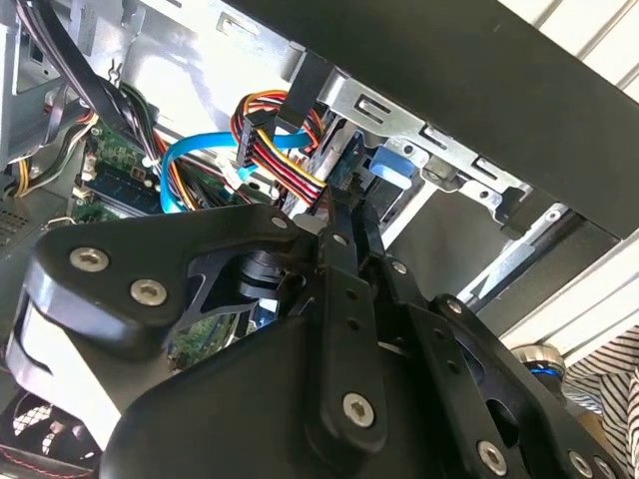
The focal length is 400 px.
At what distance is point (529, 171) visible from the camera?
13.0cm

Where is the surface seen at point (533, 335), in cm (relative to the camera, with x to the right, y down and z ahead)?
(23.4, 10.8, 42.5)

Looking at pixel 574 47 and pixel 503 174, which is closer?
pixel 503 174

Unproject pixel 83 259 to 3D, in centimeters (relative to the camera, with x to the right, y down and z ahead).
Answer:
(-4.3, 0.4, 7.3)

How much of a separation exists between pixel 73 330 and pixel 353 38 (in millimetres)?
99

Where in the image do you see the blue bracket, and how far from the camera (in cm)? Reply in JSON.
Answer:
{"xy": [391, 168], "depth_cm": 14.5}

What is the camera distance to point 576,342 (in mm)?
426

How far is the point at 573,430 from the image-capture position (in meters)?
0.089

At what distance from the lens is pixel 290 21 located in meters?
0.109

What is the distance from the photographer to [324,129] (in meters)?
0.205

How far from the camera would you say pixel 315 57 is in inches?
4.65

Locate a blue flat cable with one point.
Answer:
[210, 142]

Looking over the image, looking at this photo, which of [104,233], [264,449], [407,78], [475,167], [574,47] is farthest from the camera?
[574,47]

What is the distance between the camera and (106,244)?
7.8cm

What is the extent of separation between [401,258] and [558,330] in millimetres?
245

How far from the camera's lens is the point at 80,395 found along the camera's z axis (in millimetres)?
70

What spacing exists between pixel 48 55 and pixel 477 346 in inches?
7.89

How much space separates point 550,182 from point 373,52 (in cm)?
7.3
